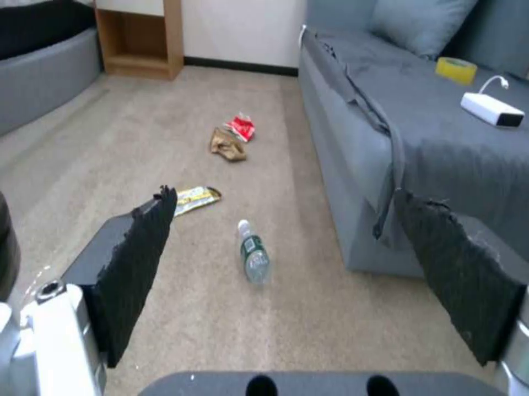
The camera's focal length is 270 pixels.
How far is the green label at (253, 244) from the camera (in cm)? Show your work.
Actual span ~ 5.7 cm
Endpoints: (241, 253), (261, 240)
Span in pixels = sqrt((261 - 241)**2 + (253 - 240)**2) = 24 px
Distance from the camera = focal length * actual span / span in pixels = 270 * 5.7 / 24 = 64.1 cm
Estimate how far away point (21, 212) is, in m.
0.760
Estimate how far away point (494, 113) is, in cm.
63.7
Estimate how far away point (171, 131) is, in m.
1.192
